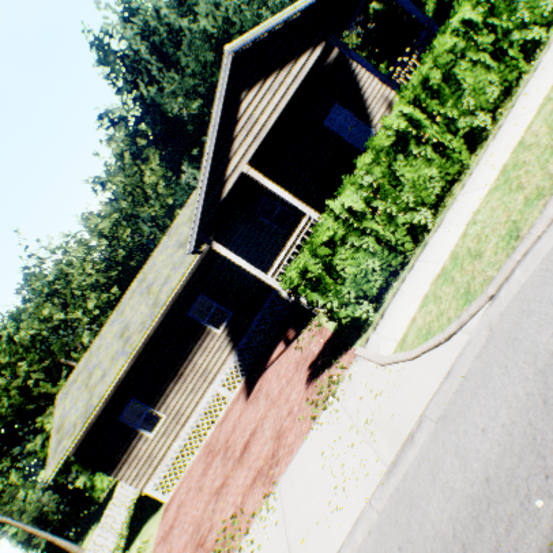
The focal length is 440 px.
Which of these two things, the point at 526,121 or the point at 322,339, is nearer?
the point at 526,121

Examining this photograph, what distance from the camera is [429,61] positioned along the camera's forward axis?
908cm

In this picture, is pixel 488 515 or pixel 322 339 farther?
pixel 322 339

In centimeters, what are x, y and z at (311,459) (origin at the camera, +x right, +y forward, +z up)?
(68, 818, -341)

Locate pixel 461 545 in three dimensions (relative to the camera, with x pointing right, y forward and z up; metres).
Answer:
(1.77, 4.08, -2.56)

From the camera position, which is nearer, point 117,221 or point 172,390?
point 172,390

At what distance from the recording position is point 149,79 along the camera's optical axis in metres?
54.5

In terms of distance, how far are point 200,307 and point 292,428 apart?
62.3 ft

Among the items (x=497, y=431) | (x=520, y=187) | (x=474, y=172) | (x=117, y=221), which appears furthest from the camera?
(x=117, y=221)

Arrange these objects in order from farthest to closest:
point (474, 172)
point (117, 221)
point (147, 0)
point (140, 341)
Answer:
1. point (117, 221)
2. point (147, 0)
3. point (140, 341)
4. point (474, 172)

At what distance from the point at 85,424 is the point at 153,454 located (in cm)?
317

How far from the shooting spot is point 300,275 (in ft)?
30.1

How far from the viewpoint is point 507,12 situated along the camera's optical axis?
30.3ft

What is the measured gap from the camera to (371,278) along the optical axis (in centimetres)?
919

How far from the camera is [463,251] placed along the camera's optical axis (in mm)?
7182

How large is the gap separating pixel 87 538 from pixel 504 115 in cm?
5153

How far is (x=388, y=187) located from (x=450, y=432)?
18.5ft

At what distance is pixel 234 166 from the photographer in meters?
13.4

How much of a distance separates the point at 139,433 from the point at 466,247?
15893mm

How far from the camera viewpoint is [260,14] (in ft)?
149

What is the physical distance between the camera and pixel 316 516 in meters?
6.79

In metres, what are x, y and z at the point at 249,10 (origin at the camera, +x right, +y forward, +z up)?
(-2.73, 46.87, 28.85)

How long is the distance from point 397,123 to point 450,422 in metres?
6.30
